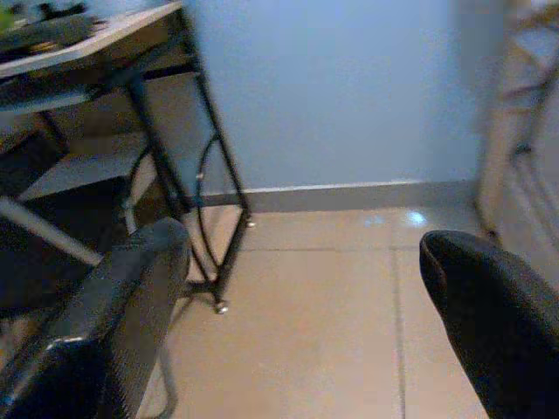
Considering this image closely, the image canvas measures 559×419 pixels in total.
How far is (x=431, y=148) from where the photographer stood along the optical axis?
967 mm

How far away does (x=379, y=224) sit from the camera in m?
1.056

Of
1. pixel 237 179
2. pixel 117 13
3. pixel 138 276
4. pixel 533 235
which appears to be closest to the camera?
pixel 138 276

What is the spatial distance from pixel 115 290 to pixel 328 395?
32.09 inches

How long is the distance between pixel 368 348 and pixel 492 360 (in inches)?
31.95

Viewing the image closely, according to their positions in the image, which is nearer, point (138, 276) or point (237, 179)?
point (138, 276)

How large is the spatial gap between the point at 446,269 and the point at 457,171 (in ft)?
3.360

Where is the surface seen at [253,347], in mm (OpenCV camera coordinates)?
(-65, 351, 873)

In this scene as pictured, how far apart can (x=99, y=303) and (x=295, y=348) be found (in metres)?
0.855

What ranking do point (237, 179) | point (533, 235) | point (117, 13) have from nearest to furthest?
point (533, 235), point (117, 13), point (237, 179)

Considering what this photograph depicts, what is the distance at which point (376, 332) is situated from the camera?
83.2 centimetres

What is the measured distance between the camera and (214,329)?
93.3 cm

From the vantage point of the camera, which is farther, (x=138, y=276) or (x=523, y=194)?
(x=523, y=194)

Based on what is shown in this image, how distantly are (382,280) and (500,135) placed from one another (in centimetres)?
44.2

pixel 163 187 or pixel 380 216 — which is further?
pixel 380 216

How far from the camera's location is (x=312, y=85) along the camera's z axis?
0.920m

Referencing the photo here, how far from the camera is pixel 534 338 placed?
0.061 meters

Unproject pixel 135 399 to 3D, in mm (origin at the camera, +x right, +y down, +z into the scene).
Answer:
(-29, 39, 70)

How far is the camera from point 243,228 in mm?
1156

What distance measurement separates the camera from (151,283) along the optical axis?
0.073 m

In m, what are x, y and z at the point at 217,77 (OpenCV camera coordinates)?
(-0.168, -0.348, 0.958)

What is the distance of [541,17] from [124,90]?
720 mm

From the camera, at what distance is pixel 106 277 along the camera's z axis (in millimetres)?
67
